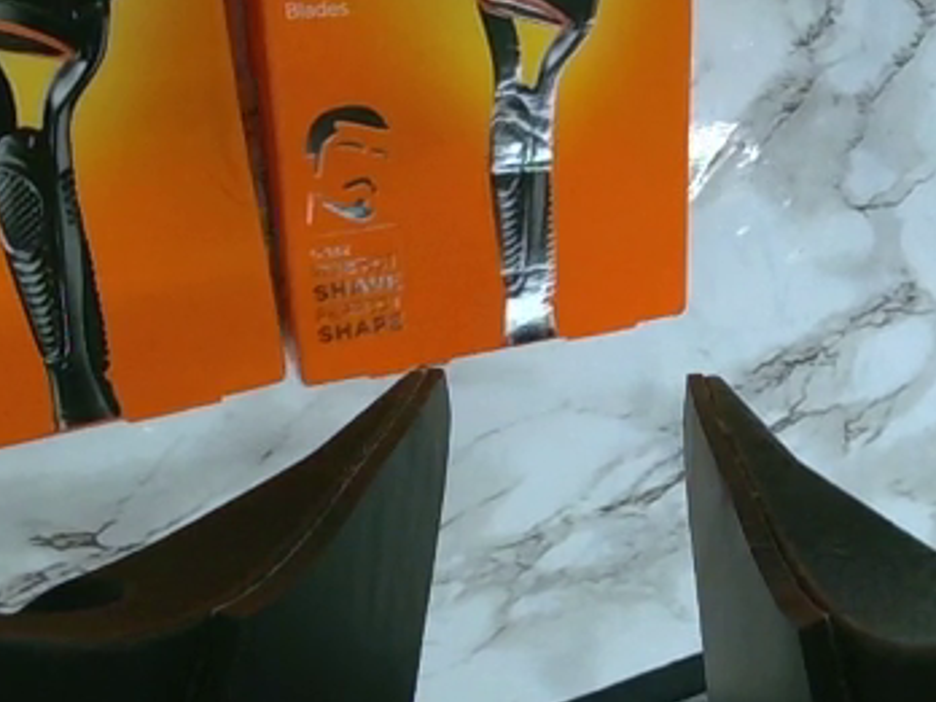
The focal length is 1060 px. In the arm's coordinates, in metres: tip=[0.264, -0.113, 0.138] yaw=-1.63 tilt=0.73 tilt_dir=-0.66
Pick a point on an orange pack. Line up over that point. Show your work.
Orange pack: pixel (1, 229)
Where the gripper would land: (378, 229)
Gap right in the image: about -0.074 m
Gap up in the image: about 0.009 m
Image right, in the arm's axes = (cos(yaw), sin(yaw)) = (cos(-1.63), sin(-1.63)) = (-0.059, -0.998)
Image up, in the arm's axes = (-sin(yaw), cos(yaw)) = (0.998, -0.059)
Move = gap right * image right + gap up * image up = -0.074 * (-0.059, -0.998) + 0.009 * (0.998, -0.059) = (0.013, 0.073) m
Goal = tip + move = (0.264, -0.113) + (0.013, 0.073) = (0.277, -0.040) m
Length of the move = sqrt(0.013^2 + 0.073^2) = 0.074 m
Lined up before the move (within 0.02 m)? 0.074 >= 0.02, so no
